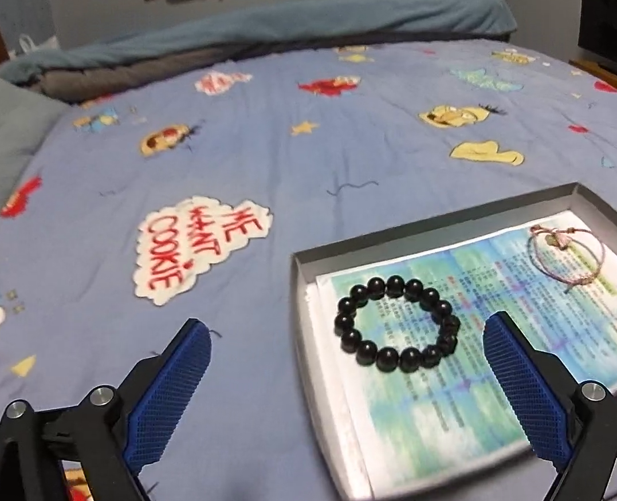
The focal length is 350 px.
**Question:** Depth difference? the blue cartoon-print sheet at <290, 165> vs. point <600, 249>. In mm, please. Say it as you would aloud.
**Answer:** one hundred ninety-three millimetres

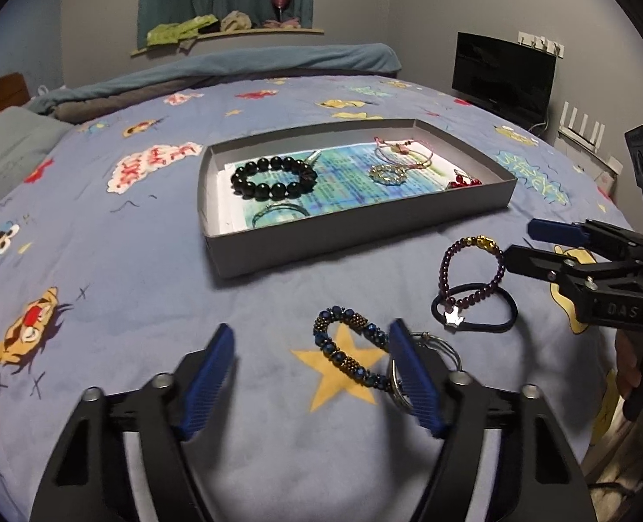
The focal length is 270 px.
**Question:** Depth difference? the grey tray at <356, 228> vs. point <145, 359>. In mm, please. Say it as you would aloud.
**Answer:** sixty millimetres

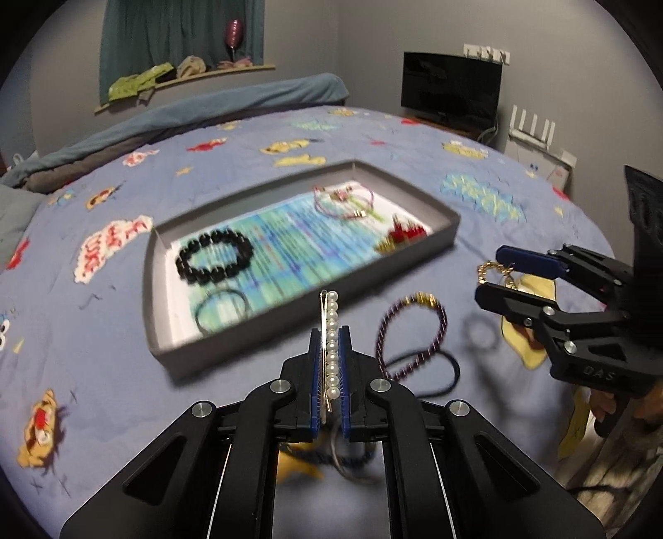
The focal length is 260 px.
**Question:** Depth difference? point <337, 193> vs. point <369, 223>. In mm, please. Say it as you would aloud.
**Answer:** fifty millimetres

